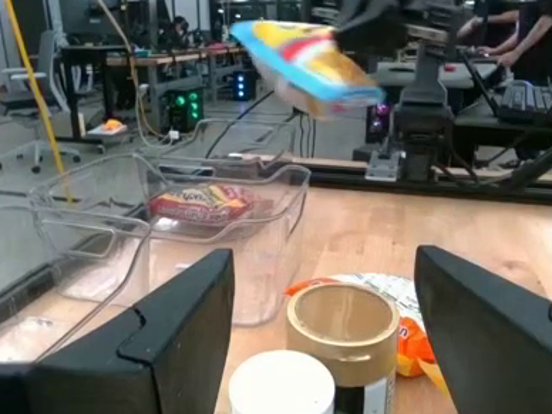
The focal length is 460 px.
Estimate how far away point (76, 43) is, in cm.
365.4
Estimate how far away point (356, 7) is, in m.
0.48
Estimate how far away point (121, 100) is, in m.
4.47
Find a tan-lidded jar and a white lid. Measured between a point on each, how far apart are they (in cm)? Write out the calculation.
Tan-lidded jar: pixel (342, 317), depth ≈ 25.1 cm
White lid: pixel (282, 381), depth ≈ 19.3 cm
Gap across the image ≈ 3.4 cm
Depth gap = 25.1 - 19.3 = 5.8 cm
Distance = √(gap across the image² + depth gap²) = √(3.4² + 5.8²) = 6.7 cm
